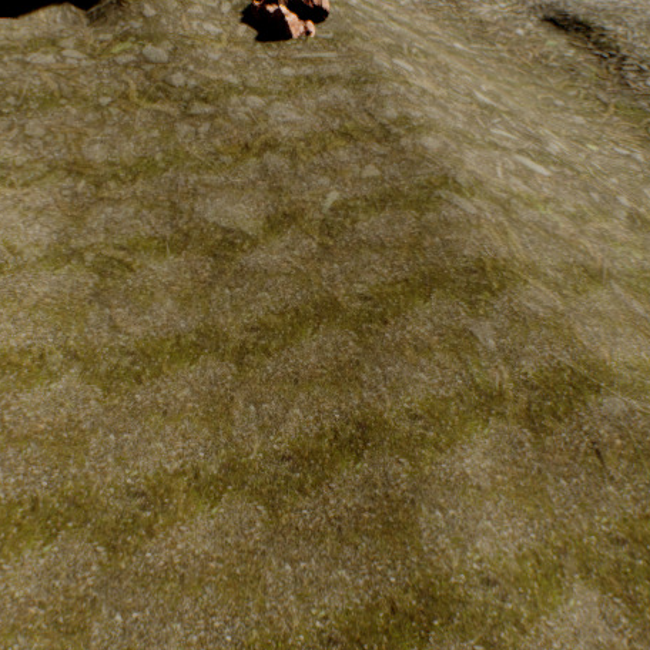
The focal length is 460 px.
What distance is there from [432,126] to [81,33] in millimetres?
13665

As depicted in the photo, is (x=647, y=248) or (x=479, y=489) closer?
(x=479, y=489)

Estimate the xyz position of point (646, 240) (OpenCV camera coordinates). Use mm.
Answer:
(11375, -3130, 17330)

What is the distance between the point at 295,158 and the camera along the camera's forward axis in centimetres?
1424

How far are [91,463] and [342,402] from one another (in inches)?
212

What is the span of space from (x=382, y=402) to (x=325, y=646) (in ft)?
14.8

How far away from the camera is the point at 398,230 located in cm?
1310

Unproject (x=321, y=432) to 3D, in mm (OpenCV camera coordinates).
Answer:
(-128, 2288, 10220)

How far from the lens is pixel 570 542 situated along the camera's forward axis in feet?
32.5

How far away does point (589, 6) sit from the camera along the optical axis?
32.8m

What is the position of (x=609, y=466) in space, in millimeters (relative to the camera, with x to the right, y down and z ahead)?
(6030, 2969, 10852)

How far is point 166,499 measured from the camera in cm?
909

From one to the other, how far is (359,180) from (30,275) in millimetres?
9659

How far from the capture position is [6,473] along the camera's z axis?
8.49 metres

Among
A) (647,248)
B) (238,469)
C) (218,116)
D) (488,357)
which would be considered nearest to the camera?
(238,469)

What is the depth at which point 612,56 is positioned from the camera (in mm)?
28896

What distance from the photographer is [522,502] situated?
10.2m

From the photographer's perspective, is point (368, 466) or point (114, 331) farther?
point (114, 331)

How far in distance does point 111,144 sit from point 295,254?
708 centimetres

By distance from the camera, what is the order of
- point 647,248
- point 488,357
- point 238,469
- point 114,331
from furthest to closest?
point 647,248 → point 488,357 → point 114,331 → point 238,469

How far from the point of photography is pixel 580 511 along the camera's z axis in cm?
1029

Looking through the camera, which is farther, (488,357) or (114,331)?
(488,357)

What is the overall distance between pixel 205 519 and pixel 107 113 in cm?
1283
